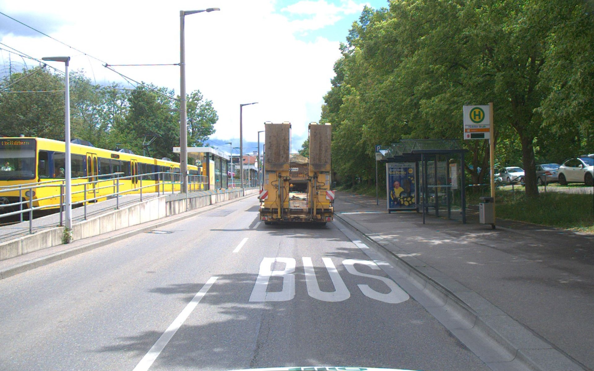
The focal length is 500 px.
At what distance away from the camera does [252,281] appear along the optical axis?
25.6 ft

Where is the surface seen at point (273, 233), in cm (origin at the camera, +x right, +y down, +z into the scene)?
(-86, 150, 1534)

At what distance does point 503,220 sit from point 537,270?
30.7ft

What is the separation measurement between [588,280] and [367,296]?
10.0 ft

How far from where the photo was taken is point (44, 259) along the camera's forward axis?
9.16m

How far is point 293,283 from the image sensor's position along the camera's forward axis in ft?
25.4

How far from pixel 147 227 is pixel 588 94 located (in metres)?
12.8

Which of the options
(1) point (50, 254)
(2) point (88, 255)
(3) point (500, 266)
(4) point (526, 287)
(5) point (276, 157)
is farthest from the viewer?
(5) point (276, 157)

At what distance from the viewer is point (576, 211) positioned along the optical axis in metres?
15.1

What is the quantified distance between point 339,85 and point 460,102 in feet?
96.3

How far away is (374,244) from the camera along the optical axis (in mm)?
12224

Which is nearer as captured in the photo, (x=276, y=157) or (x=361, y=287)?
(x=361, y=287)

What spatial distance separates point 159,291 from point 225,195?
31.7m

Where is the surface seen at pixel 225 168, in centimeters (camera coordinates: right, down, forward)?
(-610, -105, 3970)

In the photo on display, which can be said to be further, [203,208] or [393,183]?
[203,208]

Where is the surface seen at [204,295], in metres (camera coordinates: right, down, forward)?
(-1.34, 1.48, 6.86)

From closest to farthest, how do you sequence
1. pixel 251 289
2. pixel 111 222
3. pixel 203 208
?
pixel 251 289 < pixel 111 222 < pixel 203 208

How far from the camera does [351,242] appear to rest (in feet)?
44.5

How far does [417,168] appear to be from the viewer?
22.4 meters

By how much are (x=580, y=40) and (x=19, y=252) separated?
10375 millimetres

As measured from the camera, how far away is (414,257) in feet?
30.9

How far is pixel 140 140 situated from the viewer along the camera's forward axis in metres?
58.3
